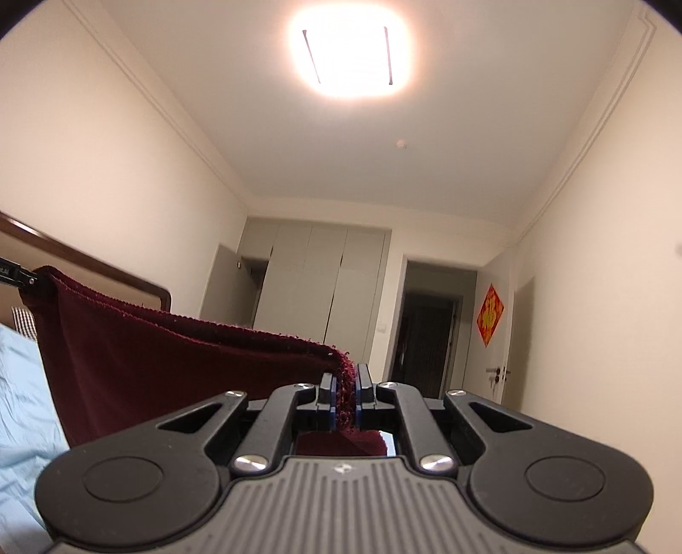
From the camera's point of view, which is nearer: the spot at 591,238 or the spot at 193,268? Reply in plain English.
The spot at 591,238 is closest.
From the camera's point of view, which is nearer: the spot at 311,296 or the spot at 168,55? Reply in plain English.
The spot at 168,55 is closest.
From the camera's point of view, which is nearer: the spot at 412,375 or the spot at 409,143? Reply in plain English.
The spot at 409,143 is closest.
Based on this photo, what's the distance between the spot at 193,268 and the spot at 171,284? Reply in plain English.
Best guess: 0.35 metres.
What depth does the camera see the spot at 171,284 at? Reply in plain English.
Roughly 2.64 metres from the viewpoint.
